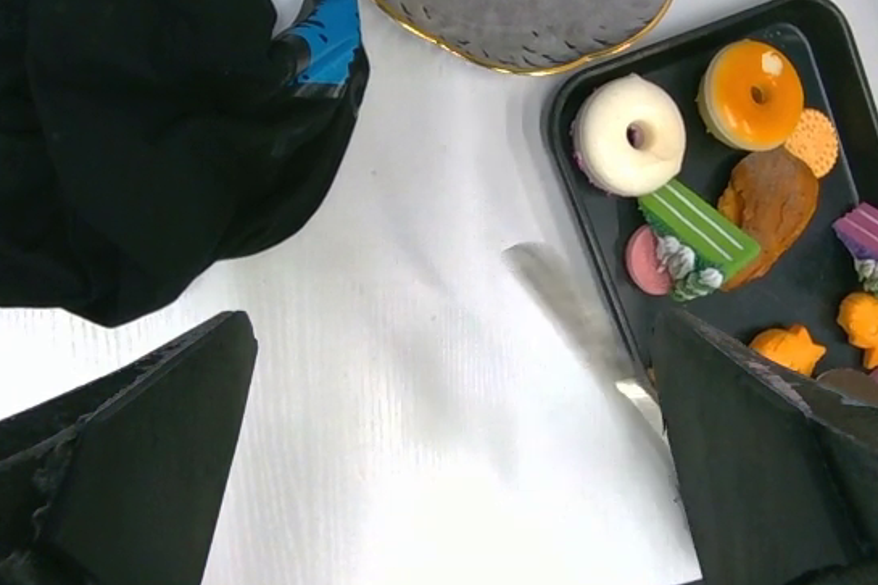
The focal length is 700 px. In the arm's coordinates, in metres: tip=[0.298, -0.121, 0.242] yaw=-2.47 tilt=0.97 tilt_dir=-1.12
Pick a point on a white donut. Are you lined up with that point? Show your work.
White donut: pixel (627, 112)
Spot straight below the gripper: (320, 294)
Offset right in the image: about 0.171 m
Offset up in the image: about 0.102 m
Image right, in the arm's axes = (cos(yaw), sin(yaw)) = (cos(-2.47), sin(-2.47)) = (-0.783, -0.622)
Image up, in the arm's axes = (-sin(yaw), cos(yaw)) = (0.622, -0.783)
Move = offset right * image right + offset up * image up = 0.171 * (-0.783, -0.622) + 0.102 * (0.622, -0.783) = (-0.070, -0.186) m
Target = tip + move = (0.298, -0.121) + (-0.070, -0.186) = (0.228, -0.307) m
Length of the move = sqrt((-0.070)^2 + (-0.186)^2) = 0.199 m
Lined up (within 0.02 m)? 0.199 >= 0.02, so no
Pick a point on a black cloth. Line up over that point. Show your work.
Black cloth: pixel (44, 139)
Spot straight below the gripper: (320, 294)
Offset right in the image: about -0.121 m
Offset up in the image: about 0.067 m
Image right, in the arm's axes = (cos(yaw), sin(yaw)) = (cos(-2.47), sin(-2.47)) = (-0.783, -0.622)
Image up, in the arm's axes = (-sin(yaw), cos(yaw)) = (0.622, -0.783)
Move = offset right * image right + offset up * image up = -0.121 * (-0.783, -0.622) + 0.067 * (0.622, -0.783) = (0.136, 0.023) m
Target = tip + move = (0.298, -0.121) + (0.136, 0.023) = (0.434, -0.098) m
Length of the move = sqrt(0.136^2 + 0.023^2) = 0.138 m
Lined up before moving (within 0.02 m)? 0.138 >= 0.02, so no
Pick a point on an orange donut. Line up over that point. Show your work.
Orange donut: pixel (749, 95)
Spot straight below the gripper: (320, 294)
Offset right in the image: about 0.259 m
Offset up in the image: about 0.119 m
Image right, in the arm's axes = (cos(yaw), sin(yaw)) = (cos(-2.47), sin(-2.47)) = (-0.783, -0.622)
Image up, in the arm's axes = (-sin(yaw), cos(yaw)) = (0.622, -0.783)
Move = offset right * image right + offset up * image up = 0.259 * (-0.783, -0.622) + 0.119 * (0.622, -0.783) = (-0.129, -0.254) m
Target = tip + move = (0.298, -0.121) + (-0.129, -0.254) = (0.169, -0.375) m
Length of the move = sqrt((-0.129)^2 + (-0.254)^2) = 0.285 m
Lined up before moving (within 0.02 m)? 0.285 >= 0.02, so no
